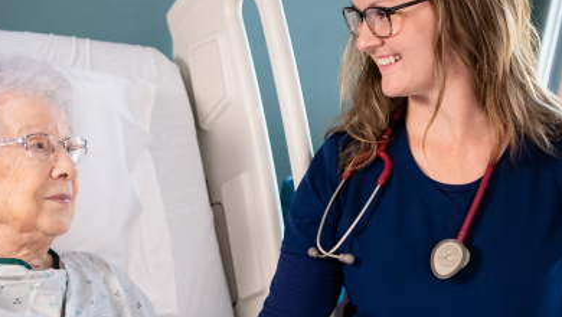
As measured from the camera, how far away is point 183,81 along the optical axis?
2.00 meters

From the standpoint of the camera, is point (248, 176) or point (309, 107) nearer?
point (248, 176)

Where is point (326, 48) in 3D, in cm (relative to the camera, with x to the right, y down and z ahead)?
(17, -41, 267)

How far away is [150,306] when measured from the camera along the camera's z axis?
5.15 ft

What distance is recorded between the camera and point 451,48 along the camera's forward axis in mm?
1274

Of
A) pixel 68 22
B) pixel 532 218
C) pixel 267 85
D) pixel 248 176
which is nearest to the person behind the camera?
pixel 532 218

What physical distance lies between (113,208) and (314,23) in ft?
4.07

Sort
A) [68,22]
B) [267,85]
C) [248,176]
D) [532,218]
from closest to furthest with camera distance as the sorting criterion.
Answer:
1. [532,218]
2. [248,176]
3. [68,22]
4. [267,85]

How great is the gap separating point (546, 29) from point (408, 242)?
1722 mm

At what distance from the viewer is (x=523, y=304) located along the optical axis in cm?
123

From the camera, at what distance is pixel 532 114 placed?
1.33 m

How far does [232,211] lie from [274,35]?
1.58 ft

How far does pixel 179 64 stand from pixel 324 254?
92cm

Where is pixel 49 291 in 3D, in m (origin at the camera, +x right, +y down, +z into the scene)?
(-0.45, 0.26, 1.35)

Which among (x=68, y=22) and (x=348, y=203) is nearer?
(x=348, y=203)

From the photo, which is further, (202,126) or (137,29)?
(137,29)

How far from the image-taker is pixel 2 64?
1.43m

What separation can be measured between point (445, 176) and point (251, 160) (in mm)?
586

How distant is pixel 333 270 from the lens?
1371 millimetres

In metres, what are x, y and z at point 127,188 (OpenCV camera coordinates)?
(-0.37, 0.07, 1.72)

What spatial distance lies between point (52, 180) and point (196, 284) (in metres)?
0.52

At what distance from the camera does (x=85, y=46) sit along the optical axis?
189 centimetres

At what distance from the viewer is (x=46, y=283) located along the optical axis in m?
1.35
